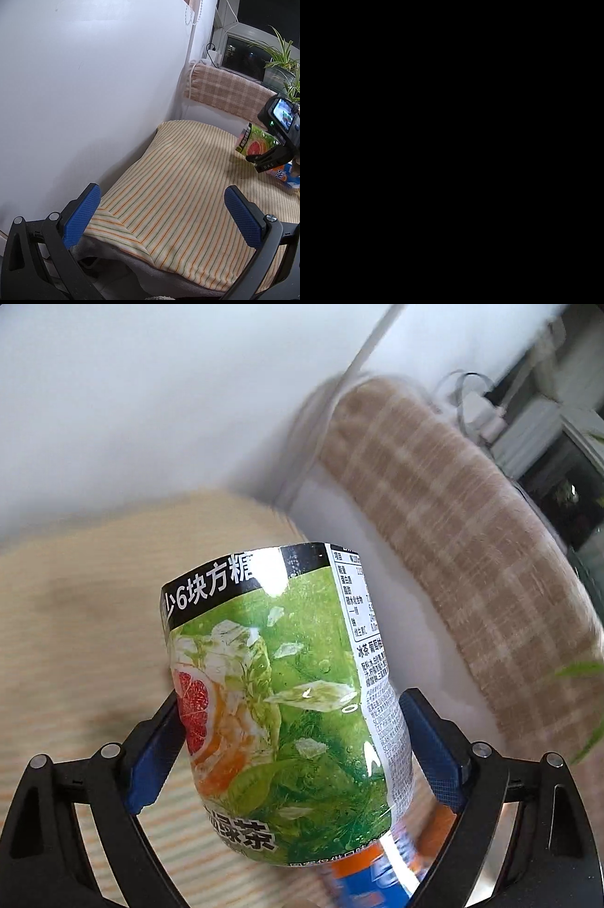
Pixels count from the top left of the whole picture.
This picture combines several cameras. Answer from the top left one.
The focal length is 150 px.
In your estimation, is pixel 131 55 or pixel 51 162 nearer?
pixel 51 162

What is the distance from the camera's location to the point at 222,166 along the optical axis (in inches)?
12.31

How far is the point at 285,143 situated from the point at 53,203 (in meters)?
0.406

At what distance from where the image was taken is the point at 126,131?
13.03 inches

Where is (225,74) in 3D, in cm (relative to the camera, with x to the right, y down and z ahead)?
(25.0, -25.0, 40.1)

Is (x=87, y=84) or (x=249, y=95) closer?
(x=87, y=84)

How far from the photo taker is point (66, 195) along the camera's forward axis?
230 millimetres

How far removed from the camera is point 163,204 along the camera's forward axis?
220 millimetres

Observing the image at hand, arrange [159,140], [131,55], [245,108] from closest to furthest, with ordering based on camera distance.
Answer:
[131,55], [159,140], [245,108]

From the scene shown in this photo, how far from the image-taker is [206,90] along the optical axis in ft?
1.516

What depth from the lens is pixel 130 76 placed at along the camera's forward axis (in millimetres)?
257

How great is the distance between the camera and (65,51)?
0.415ft

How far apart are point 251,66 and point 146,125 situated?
1122mm

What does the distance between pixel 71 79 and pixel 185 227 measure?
25.6cm

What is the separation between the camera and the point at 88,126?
224 millimetres

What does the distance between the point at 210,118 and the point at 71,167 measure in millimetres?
476

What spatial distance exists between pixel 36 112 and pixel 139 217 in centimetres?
19.3

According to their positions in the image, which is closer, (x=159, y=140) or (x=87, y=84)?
(x=87, y=84)

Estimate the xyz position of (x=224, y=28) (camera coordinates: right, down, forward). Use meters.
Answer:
(0.568, -0.948, 0.759)

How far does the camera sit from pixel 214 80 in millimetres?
430

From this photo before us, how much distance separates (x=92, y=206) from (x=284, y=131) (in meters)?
0.269

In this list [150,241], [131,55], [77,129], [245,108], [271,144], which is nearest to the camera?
[150,241]

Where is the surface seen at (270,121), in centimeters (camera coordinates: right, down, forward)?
(19.4, -4.4, 17.8)
